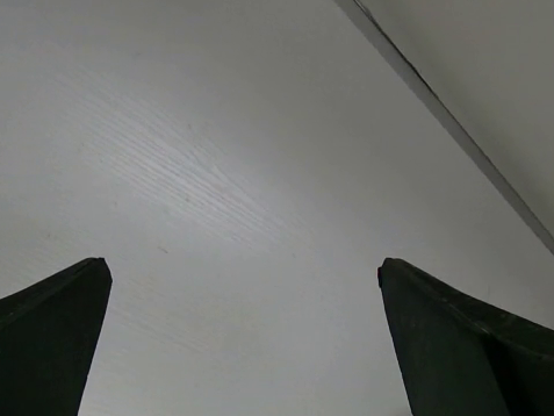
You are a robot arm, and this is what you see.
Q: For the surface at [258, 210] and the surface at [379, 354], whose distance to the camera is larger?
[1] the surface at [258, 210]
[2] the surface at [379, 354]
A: [2] the surface at [379, 354]
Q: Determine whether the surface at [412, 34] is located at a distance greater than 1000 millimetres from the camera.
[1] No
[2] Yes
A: [1] No
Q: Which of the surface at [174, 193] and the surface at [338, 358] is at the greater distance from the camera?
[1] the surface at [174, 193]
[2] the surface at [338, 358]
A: [2] the surface at [338, 358]
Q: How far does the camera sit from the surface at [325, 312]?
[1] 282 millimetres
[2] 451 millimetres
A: [2] 451 millimetres
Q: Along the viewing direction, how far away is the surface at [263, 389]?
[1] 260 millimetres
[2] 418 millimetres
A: [2] 418 millimetres
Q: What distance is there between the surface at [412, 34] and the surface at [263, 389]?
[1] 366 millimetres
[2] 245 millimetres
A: [1] 366 millimetres
